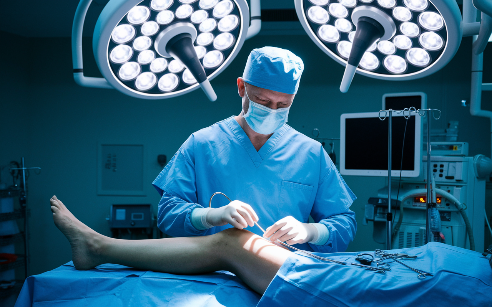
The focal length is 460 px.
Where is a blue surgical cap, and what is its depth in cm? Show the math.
Pixel: (274, 70)
Edges: (246, 64), (300, 75)
Span in the image = √((300 - 246)² + (75 - 64)²) = 55 px
True span ≈ 20.0 cm
Distance = focal length · true span / span in the image = 460 · 20.0 / 55 = 167.3 cm
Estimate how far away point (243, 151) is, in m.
1.750
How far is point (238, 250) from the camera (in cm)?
156.4
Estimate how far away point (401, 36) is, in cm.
148.9
